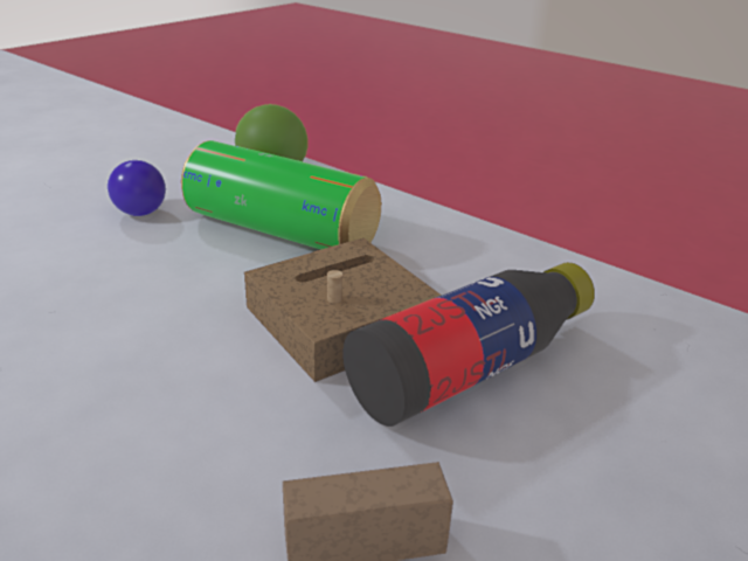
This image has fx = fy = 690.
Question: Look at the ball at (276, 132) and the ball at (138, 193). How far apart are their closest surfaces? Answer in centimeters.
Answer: 7 cm

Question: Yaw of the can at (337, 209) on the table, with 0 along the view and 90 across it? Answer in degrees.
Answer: 63°

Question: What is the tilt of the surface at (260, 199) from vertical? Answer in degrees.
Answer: 19°

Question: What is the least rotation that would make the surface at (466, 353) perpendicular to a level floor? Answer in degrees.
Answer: 28°

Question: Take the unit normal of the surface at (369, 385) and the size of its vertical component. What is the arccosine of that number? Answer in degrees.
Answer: 90°

